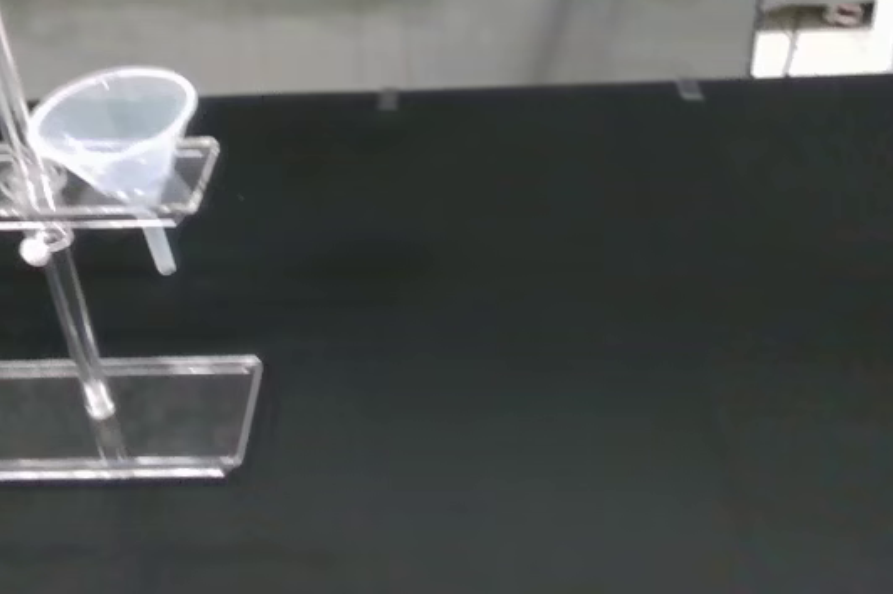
Q1. Is the funnel narrow enough for a 20 cm grip? Answer yes or no.
A1. yes

Q2. Please say which way the stand at pixel (x=56, y=395) must be moved horizontally for it to be centred in this photo.
A2. right

Q3. Moving the stand at pixel (x=56, y=395) toward the funnel: up or down, as seen in the picture?
A3. up

